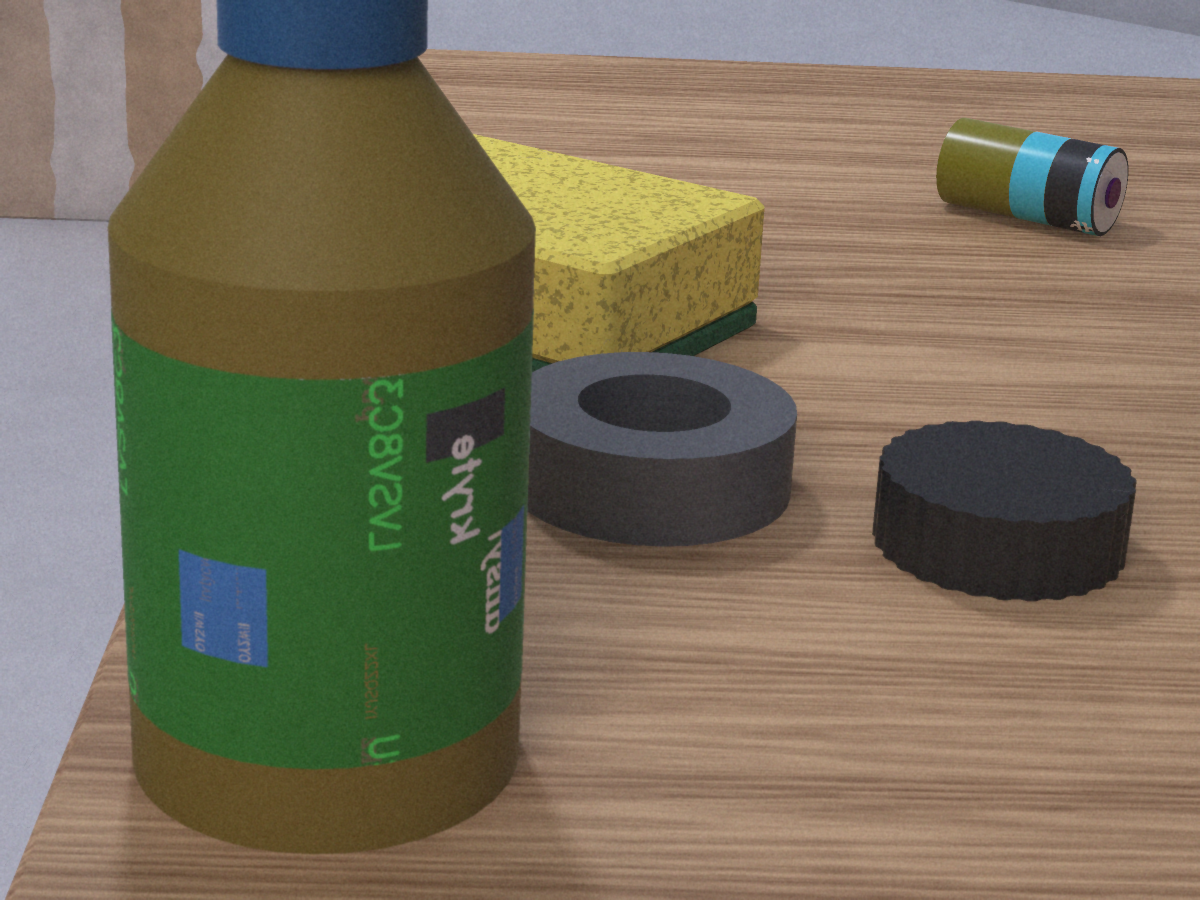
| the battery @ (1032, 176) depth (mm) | 644 |
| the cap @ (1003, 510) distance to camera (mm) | 425 |
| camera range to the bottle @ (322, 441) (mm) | 311 |
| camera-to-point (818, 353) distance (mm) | 548 |
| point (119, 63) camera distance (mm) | 2747 |
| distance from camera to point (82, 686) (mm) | 1737 |
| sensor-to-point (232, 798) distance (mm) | 336 |
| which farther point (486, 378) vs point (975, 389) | point (975, 389) |
